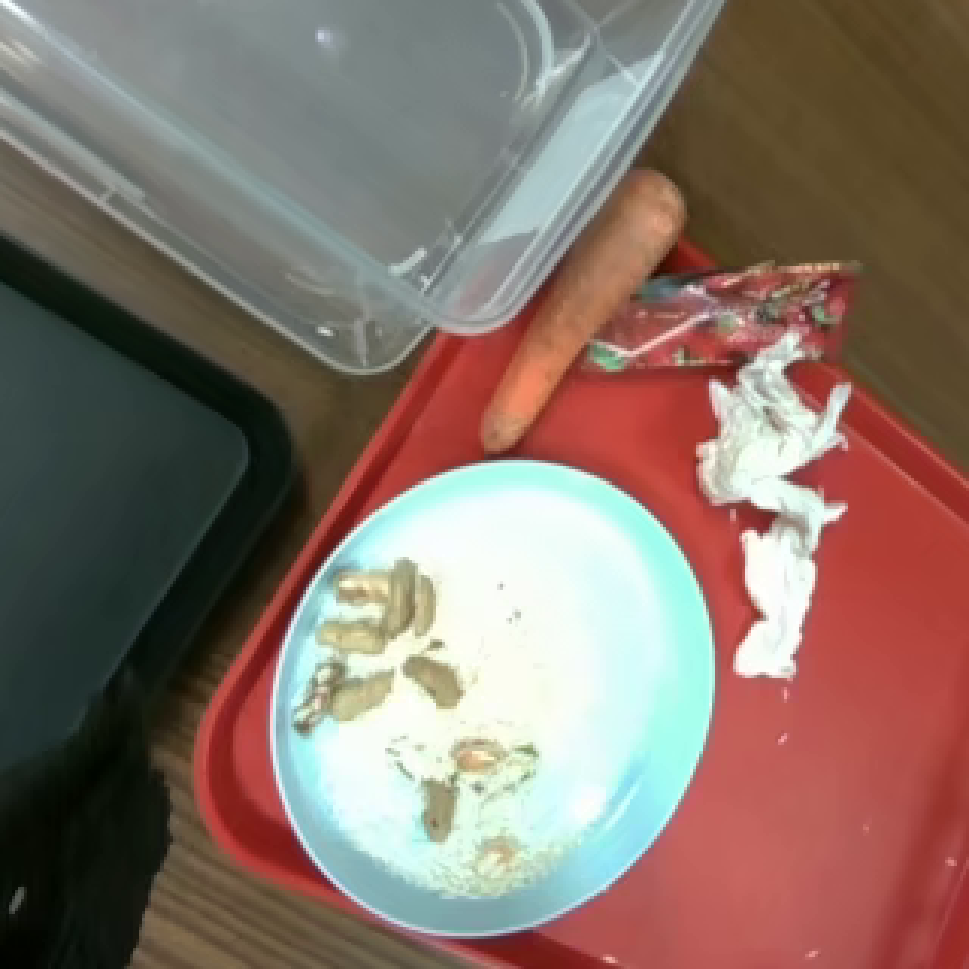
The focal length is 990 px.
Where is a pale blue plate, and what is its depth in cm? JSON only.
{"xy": [492, 504], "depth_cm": 39.6}
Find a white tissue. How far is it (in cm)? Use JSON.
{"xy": [773, 434], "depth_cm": 44.9}
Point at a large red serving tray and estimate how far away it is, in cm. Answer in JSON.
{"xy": [828, 861], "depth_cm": 48.1}
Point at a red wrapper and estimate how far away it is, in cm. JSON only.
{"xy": [701, 319], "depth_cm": 43.6}
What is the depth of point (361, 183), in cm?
38.5
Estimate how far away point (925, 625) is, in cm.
51.4
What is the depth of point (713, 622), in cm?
45.2
